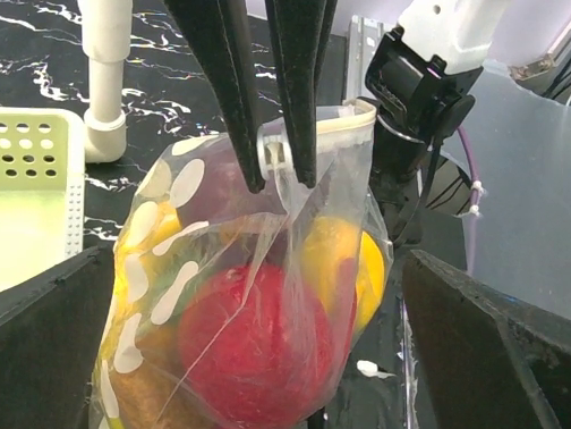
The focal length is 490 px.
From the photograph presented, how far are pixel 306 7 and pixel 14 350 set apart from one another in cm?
9.3

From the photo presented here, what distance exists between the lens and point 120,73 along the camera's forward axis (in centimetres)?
36.6

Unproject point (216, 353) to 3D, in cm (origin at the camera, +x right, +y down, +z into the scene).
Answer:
(-2.8, 5.5, 19.6)

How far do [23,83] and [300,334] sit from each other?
16.75 inches

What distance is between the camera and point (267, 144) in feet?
0.454

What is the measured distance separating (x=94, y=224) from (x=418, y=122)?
11.14 inches

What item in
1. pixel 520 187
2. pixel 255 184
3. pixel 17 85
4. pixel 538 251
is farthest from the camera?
pixel 520 187

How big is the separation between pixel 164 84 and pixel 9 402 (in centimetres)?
47.6

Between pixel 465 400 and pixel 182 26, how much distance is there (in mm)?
104

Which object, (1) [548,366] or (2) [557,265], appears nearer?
(1) [548,366]

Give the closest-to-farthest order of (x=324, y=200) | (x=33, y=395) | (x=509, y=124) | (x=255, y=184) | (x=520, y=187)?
(x=33, y=395)
(x=255, y=184)
(x=324, y=200)
(x=520, y=187)
(x=509, y=124)

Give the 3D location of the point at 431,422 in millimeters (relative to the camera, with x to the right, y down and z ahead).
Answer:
(105, 150, 361)

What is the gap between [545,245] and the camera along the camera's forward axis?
0.509 m

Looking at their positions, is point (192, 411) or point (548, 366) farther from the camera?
point (192, 411)

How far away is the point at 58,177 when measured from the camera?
1.284 feet

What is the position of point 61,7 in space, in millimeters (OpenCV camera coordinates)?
(-269, -248, 566)

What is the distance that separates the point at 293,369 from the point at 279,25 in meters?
0.135

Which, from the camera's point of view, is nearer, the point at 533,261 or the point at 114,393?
the point at 114,393

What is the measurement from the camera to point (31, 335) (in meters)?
0.096

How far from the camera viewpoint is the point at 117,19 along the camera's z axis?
323mm

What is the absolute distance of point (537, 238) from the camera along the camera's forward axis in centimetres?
51.0

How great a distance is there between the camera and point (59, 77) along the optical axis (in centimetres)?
49.1

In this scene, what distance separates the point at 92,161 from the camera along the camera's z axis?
42.2 cm
